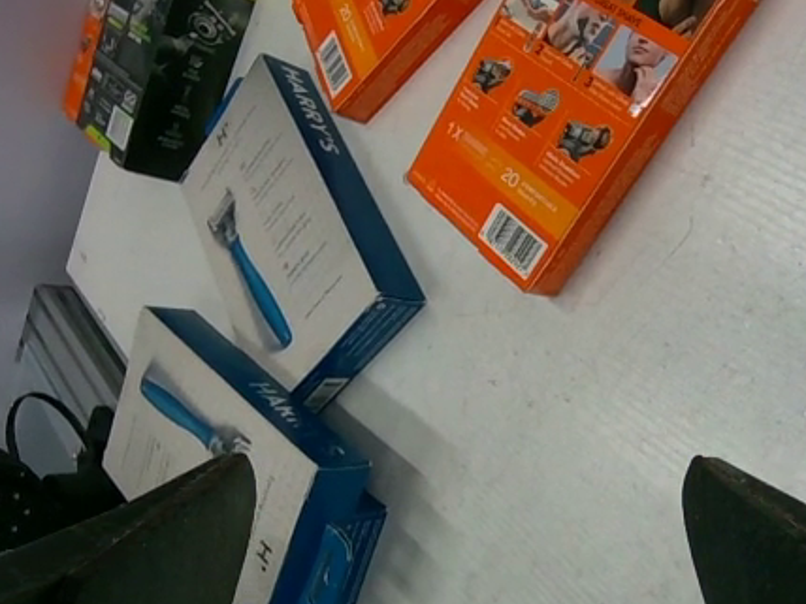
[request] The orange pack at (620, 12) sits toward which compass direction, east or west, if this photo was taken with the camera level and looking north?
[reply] East.
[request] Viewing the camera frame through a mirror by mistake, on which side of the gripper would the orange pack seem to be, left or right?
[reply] Left.
